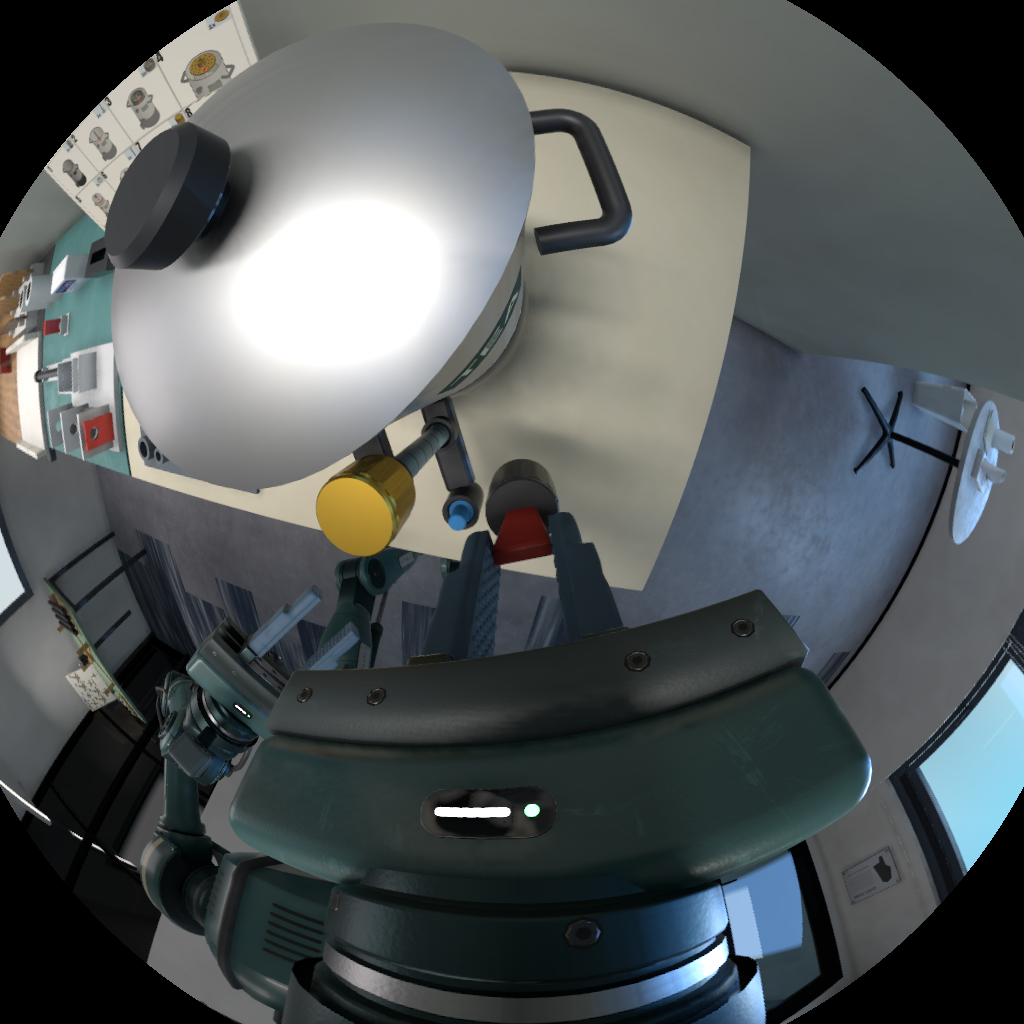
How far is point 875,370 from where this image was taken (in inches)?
35.27

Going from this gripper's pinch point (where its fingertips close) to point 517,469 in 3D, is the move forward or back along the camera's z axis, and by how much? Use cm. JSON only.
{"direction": "forward", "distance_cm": 2.6}

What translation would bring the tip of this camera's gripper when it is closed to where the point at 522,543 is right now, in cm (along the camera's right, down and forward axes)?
(-0.1, 0.0, -1.3)

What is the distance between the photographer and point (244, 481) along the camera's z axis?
0.284 ft

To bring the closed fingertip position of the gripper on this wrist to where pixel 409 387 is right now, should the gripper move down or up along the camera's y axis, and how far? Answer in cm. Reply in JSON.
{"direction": "up", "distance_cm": 4.2}

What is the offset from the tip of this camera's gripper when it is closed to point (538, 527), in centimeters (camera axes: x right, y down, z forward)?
(0.6, -0.6, -0.4)

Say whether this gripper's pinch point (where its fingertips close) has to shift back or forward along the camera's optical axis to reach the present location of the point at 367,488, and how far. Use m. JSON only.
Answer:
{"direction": "back", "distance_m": 0.046}

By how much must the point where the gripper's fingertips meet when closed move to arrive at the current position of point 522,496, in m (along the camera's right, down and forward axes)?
(0.000, -0.021, 0.018)

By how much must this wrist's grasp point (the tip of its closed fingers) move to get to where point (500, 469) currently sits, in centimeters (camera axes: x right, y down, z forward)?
(-1.1, -3.7, 4.1)

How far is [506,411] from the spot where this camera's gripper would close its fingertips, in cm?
21.9

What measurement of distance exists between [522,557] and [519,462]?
6.7cm

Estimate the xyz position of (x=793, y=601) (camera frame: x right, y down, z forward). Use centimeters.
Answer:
(151.4, 48.1, 141.4)

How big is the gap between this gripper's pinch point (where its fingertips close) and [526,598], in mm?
1290

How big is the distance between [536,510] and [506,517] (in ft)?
0.048

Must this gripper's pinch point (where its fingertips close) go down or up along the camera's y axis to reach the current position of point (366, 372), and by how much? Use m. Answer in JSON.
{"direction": "up", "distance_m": 0.045}

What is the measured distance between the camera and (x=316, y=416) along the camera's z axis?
0.076m

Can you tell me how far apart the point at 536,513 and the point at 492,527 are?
2.7 cm

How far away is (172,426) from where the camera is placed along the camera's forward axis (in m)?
0.073

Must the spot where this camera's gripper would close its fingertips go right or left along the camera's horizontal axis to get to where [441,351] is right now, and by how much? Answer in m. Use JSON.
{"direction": "left", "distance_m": 0.021}

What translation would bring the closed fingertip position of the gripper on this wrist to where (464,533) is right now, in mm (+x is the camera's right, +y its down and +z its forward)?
(-59, 11, 244)
